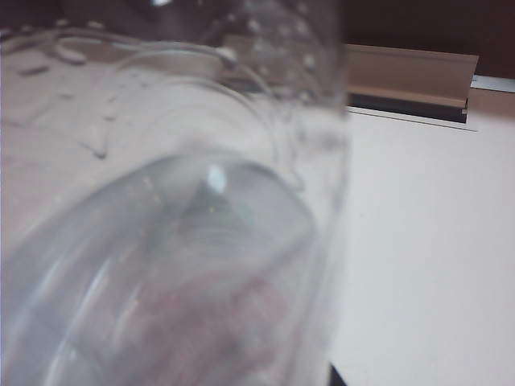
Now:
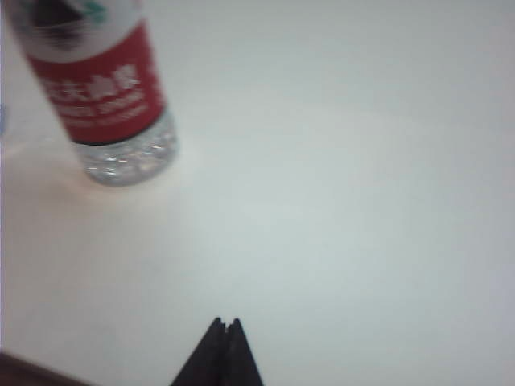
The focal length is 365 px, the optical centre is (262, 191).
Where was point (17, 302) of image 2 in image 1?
out of view
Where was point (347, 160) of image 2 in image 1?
out of view
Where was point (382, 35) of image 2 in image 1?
out of view
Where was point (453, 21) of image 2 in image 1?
out of view
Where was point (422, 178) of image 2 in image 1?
out of view
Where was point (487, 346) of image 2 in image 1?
out of view
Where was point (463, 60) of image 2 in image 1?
out of view
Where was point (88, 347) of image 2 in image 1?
out of view
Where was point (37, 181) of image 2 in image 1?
out of view
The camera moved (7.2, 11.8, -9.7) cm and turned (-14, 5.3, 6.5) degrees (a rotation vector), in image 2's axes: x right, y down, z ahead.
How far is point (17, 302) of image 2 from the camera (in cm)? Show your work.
In image 1: out of view, so can't triangulate
Depth ≈ 18.3 cm
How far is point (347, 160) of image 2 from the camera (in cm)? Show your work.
In image 1: out of view, so can't triangulate
Depth ≈ 23.9 cm
